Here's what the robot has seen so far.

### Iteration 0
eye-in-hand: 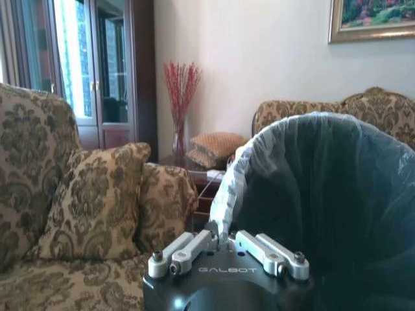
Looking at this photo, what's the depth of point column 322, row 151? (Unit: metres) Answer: Around 0.25 m.
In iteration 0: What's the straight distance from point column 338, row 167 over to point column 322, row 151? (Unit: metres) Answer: Around 0.02 m.

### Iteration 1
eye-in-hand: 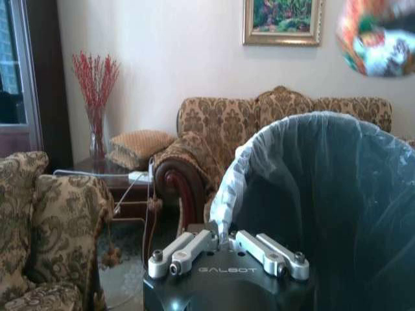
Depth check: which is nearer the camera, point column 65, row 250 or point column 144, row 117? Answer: Point column 65, row 250.
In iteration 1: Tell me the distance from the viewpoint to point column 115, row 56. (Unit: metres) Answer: Around 2.12 m.
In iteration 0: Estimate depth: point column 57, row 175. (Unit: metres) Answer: Around 1.01 m.
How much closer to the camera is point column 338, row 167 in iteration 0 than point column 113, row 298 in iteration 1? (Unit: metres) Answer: 1.04 m.
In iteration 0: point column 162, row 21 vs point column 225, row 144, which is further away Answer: Point column 162, row 21.
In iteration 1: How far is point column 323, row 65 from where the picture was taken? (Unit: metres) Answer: Around 2.26 m.
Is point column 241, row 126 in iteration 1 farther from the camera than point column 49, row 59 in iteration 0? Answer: Nope.
